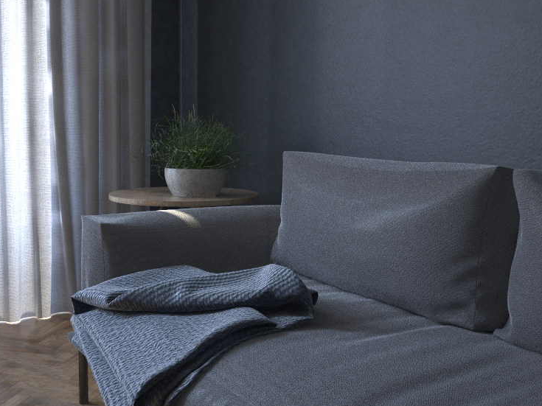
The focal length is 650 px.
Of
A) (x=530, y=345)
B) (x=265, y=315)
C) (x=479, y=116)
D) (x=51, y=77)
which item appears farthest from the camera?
(x=51, y=77)

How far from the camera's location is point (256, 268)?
1.73 m

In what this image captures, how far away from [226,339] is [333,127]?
46.7 inches

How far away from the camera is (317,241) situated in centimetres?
186

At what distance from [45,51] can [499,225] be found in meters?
2.16

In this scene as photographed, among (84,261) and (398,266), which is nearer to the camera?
(398,266)

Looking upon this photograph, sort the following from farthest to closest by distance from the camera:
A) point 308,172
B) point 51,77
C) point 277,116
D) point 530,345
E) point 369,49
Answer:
1. point 51,77
2. point 277,116
3. point 369,49
4. point 308,172
5. point 530,345

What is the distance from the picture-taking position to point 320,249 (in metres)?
1.84

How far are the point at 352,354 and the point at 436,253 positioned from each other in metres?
0.36

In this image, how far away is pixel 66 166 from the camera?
2957 mm

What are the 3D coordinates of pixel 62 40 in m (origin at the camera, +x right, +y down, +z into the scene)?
(-0.93, -0.72, 2.89)

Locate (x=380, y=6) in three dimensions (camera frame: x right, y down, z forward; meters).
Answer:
(0.37, -0.66, 2.17)

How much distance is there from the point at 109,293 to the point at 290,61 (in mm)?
1318

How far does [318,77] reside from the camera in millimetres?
2466

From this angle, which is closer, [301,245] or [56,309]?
[301,245]

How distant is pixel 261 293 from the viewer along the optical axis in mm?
1527

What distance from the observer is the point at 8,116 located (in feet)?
9.19

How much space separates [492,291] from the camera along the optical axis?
1.50 metres

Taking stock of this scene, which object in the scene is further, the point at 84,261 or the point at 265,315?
the point at 84,261

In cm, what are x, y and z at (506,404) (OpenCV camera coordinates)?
(39, 33, 109)

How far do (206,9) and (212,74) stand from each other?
0.33m

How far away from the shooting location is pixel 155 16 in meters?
3.34

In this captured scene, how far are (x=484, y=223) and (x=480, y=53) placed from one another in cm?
60
